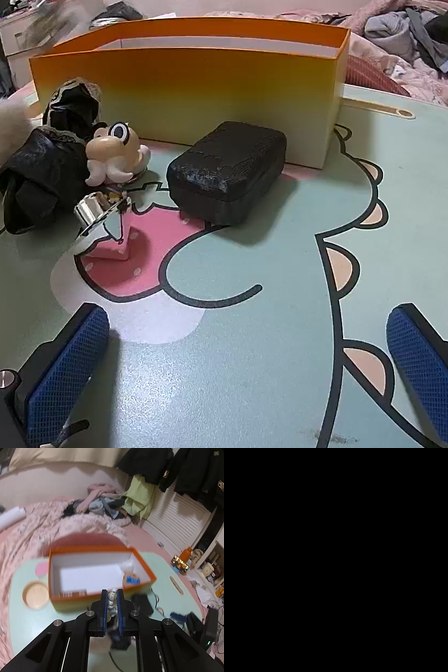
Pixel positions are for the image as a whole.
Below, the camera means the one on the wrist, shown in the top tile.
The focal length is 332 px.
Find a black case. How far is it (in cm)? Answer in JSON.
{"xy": [226, 169], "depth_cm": 14.2}
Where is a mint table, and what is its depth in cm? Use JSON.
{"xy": [436, 202], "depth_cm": 16.7}
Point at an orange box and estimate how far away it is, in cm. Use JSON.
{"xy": [194, 89], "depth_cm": 17.6}
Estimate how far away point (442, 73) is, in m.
0.742
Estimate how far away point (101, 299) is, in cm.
12.2
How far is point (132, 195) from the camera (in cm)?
17.5
